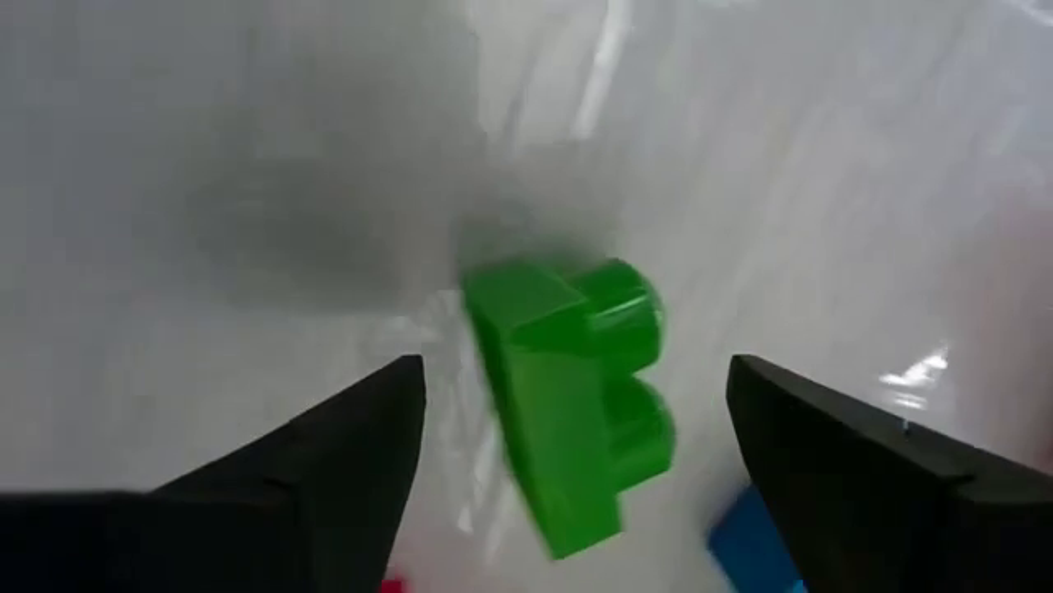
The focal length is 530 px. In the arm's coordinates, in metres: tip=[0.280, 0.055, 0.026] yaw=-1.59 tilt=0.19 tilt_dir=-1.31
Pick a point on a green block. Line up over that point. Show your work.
Green block: pixel (571, 404)
Where the gripper would land: (574, 380)
Error right in the picture: about -0.001 m
Error up in the picture: about -0.005 m
Picture right, in the arm's axes = (cos(yaw), sin(yaw)) = (cos(-1.59), sin(-1.59)) = (-0.019, -1.000)
Picture up, in the arm's axes = (-sin(yaw), cos(yaw)) = (1.000, -0.019)
Move = error right * picture right + error up * picture up = -0.001 * (-0.019, -1.000) + (-0.005) * (1.000, -0.019) = (-0.005, 0.001) m
Target = tip + move = (0.280, 0.055) + (-0.005, 0.001) = (0.275, 0.056) m
Length of the move = sqrt((-0.005)^2 + 0.001^2) = 0.005 m
Already lined up (within 0.02 m)? 0.005 < 0.02, so yes
